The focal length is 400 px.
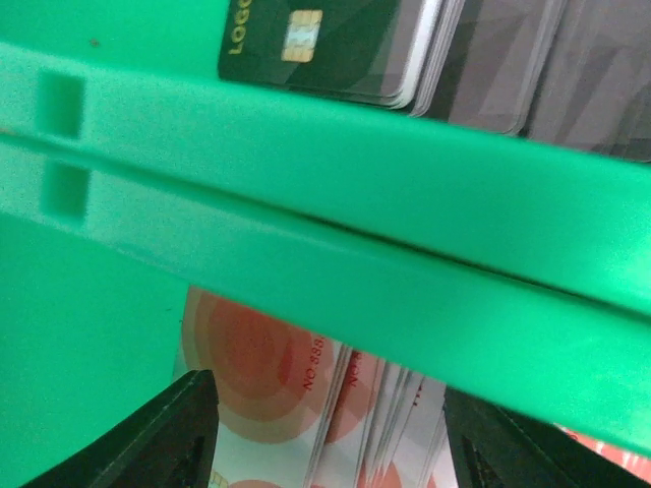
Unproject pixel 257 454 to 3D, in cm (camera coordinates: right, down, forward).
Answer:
(-2.3, 6.7, 12.7)

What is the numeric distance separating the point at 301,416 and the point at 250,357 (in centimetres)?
2.4

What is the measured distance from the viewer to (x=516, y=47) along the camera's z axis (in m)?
0.082

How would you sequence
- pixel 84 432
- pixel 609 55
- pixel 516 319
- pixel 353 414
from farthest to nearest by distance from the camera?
pixel 84 432, pixel 353 414, pixel 609 55, pixel 516 319

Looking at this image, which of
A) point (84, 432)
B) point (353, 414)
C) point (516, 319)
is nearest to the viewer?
point (516, 319)

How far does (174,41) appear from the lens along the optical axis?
0.126 metres

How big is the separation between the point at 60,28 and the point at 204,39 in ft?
0.195

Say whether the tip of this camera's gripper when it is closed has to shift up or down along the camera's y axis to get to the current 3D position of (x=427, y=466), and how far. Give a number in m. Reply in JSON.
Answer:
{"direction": "down", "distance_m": 0.025}

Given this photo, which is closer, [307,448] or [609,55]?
[609,55]

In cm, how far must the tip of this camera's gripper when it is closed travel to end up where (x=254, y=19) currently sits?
10.6

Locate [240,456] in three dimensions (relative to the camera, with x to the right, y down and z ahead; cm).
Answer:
(-2.9, 6.9, 13.0)

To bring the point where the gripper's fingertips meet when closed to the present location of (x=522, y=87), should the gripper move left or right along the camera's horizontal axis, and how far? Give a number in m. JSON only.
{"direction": "right", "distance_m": 0.040}

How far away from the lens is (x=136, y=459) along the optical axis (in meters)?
0.060

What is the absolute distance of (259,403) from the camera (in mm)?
126

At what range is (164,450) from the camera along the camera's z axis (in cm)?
7.0

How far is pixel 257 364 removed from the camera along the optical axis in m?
0.124

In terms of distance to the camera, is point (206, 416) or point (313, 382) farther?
point (313, 382)

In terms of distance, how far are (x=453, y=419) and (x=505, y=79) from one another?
78mm

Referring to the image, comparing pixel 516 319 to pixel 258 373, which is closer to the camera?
pixel 516 319

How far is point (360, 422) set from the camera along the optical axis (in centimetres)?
11.3

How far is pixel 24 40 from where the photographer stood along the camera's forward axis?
144mm

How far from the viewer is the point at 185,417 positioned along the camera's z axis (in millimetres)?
79

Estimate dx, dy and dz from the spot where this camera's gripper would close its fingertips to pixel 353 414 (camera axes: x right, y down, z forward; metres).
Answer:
(0.006, 0.013, 0.019)

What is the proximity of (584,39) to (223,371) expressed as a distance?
12.9 cm

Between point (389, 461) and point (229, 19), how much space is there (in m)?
0.138

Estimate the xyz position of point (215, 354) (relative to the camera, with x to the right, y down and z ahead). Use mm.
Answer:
(-38, 35, 130)
